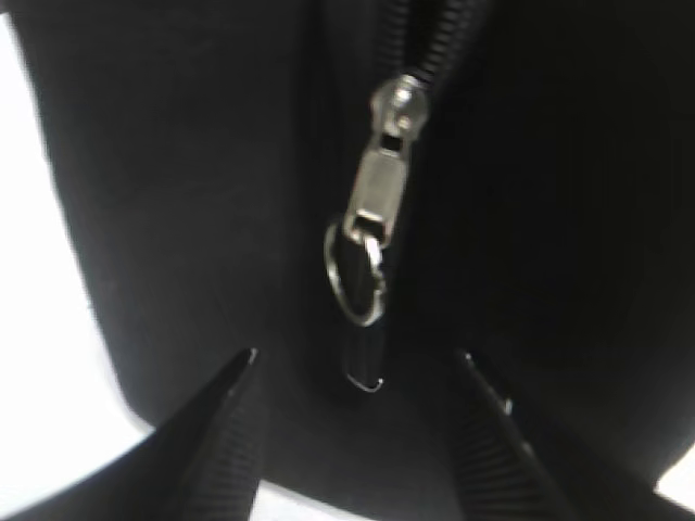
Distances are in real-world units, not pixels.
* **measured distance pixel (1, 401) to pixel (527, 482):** 17.4 cm
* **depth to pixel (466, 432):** 10.2 cm
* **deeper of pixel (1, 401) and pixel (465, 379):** pixel (1, 401)
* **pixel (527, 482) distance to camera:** 7.3 cm
